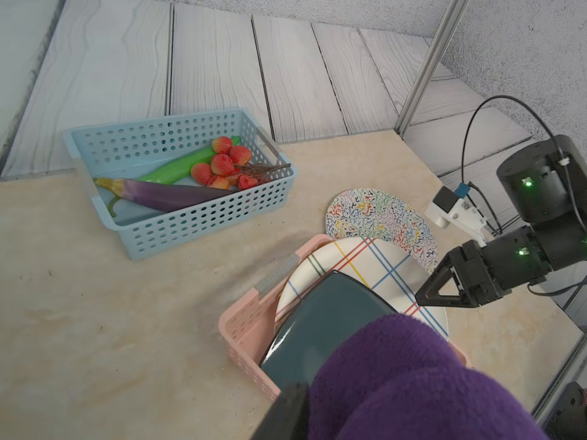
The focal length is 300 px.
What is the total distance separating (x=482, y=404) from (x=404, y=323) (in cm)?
3.4

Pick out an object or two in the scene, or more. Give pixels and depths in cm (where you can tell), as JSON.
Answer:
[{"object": "pink basket", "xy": [244, 325], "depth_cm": 42.3}, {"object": "purple cloth", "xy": [420, 399]}, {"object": "blue basket", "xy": [188, 234], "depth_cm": 50.8}]

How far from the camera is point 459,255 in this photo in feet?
1.068

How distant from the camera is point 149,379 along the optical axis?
398 mm

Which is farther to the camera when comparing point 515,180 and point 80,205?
point 80,205

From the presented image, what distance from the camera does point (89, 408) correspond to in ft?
1.226

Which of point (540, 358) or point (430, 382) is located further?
point (540, 358)

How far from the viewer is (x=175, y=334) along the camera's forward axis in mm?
433

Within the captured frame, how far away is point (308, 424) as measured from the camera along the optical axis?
0.079m

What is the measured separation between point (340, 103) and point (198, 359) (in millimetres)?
614

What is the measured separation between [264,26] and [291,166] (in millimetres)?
243

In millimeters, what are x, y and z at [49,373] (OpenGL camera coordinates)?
(-264, -159, -389)

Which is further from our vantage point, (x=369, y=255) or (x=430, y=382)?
(x=369, y=255)

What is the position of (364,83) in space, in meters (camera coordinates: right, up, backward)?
(0.185, 0.327, -0.744)

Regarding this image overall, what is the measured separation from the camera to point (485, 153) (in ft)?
2.354

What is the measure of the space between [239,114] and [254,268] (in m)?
0.312

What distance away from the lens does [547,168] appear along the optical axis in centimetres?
23.7

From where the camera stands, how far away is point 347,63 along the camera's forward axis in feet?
2.243
